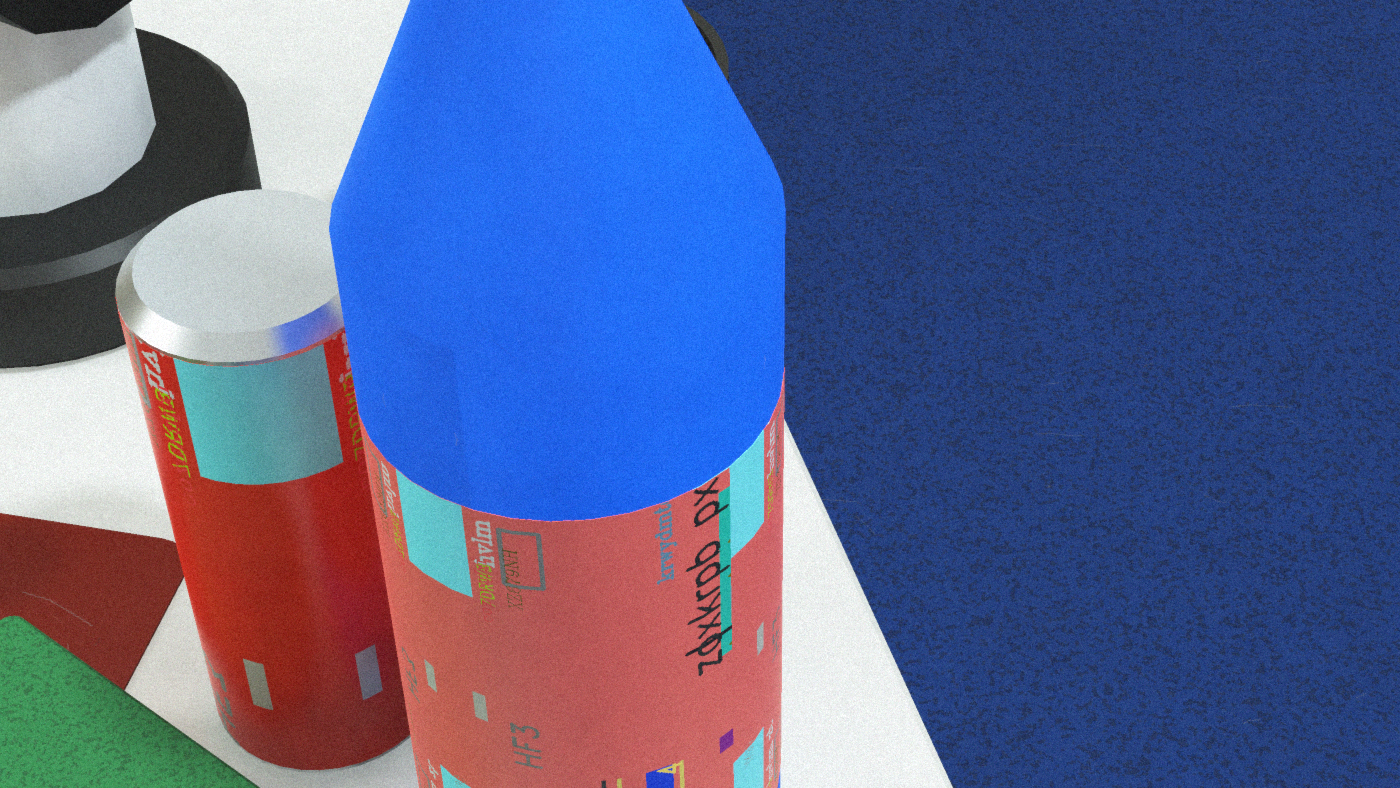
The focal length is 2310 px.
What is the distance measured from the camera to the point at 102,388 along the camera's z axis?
631 mm

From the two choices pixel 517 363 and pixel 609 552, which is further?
pixel 609 552

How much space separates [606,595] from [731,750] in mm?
61

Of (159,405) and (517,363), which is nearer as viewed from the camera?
(517,363)

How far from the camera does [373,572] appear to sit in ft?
1.620

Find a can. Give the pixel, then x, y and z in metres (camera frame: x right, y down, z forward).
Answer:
[266, 475], at (-0.087, 0.016, 0.463)

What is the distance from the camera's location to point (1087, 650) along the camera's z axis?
1711 mm

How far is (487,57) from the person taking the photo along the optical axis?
34.3cm

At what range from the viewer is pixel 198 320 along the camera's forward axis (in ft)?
1.461

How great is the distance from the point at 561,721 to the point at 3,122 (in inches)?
11.16

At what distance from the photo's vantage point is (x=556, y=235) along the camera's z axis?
1.150ft

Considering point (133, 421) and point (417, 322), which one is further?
point (133, 421)

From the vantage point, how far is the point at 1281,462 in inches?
72.97

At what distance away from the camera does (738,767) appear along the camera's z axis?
1.467 feet

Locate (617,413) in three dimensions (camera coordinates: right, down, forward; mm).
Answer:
(-13, 3, 367)

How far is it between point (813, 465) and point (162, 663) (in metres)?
1.321

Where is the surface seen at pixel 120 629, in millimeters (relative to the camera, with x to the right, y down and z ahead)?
(-142, 58, 565)

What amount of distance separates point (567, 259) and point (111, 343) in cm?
31.8
